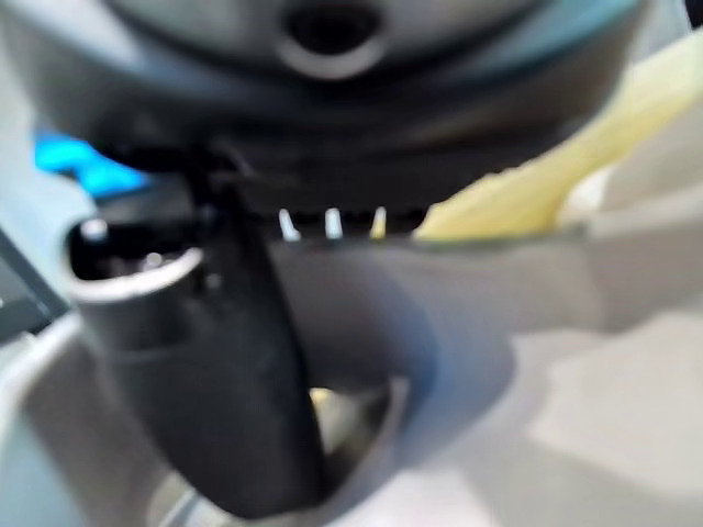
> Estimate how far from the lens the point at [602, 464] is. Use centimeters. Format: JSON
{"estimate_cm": 7.7}
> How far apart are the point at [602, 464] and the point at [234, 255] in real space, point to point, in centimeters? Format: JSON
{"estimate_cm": 9.6}
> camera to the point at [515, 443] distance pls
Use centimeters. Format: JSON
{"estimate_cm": 8.7}
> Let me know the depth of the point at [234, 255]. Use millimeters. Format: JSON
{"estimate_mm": 64}
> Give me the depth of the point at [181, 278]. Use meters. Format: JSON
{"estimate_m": 0.058}
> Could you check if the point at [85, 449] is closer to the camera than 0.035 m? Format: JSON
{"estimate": false}
